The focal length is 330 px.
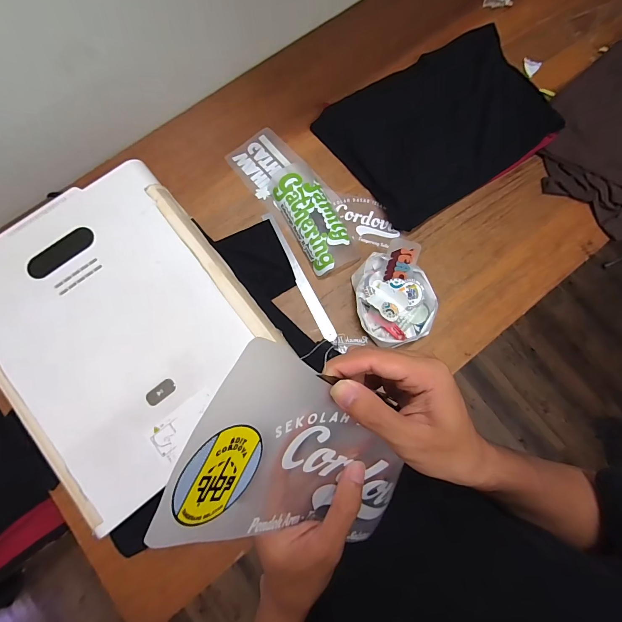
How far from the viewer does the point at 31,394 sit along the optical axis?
513mm

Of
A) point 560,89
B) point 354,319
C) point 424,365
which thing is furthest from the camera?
point 560,89

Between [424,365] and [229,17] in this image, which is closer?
[424,365]

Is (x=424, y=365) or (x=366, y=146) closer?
(x=424, y=365)

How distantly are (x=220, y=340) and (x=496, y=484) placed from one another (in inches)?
17.02

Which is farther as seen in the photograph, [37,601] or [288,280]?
[37,601]

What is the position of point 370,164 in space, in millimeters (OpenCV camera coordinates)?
(141, -347, 777)

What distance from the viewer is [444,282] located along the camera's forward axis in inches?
29.35

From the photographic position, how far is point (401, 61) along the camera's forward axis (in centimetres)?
84.3

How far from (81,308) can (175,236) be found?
7.61 inches

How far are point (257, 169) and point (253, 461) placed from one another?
0.753m

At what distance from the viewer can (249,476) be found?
189 mm

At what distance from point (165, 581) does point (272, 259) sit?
673mm

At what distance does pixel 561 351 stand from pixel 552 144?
1157mm

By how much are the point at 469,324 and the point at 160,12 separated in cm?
91.4

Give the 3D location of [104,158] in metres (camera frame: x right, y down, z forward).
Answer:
(-0.514, -0.379, 0.818)

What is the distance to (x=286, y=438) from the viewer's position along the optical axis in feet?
0.669

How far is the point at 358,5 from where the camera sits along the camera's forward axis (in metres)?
0.925

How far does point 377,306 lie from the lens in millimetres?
709

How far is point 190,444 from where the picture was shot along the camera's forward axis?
14.9 centimetres

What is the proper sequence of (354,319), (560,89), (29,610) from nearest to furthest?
(354,319) → (560,89) → (29,610)

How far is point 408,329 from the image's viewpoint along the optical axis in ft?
2.312

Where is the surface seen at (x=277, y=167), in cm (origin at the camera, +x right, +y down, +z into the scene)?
(-8.2, -34.7, 79.6)
